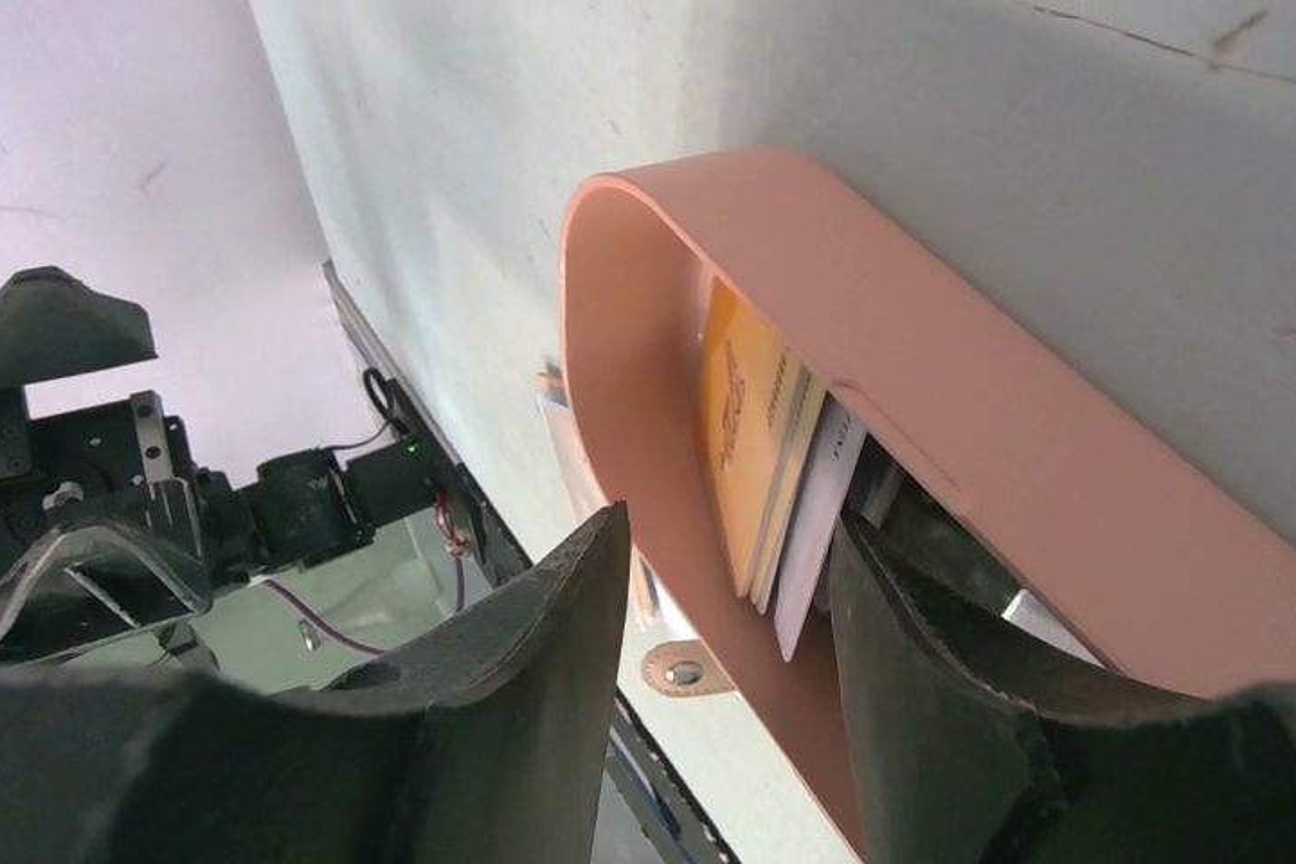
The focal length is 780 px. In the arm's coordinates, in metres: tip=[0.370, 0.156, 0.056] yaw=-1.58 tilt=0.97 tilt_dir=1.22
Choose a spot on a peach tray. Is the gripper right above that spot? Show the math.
Peach tray: pixel (1208, 612)
Going straight down, the gripper lands at: (796, 487)
Offset right in the image ≈ 0.074 m
Offset up in the image ≈ 0.027 m, after correcting for the viewing angle (in raw pixels, the point is below the landing spot)
Image right, in the arm's axes = (cos(yaw), sin(yaw)) = (cos(-1.58), sin(-1.58)) = (-0.009, -1.000)
Image up, in the arm's axes = (-sin(yaw), cos(yaw)) = (1.000, -0.009)
Move = offset right * image right + offset up * image up = 0.074 * (-0.009, -1.000) + 0.027 * (1.000, -0.009) = (0.026, -0.074) m
Target = tip + move = (0.370, 0.156) + (0.026, -0.074) = (0.396, 0.082) m
Distance to move = sqrt(0.026^2 + (-0.074)^2) = 0.078 m
Lined up (within 0.02 m)? 0.078 >= 0.02, so no
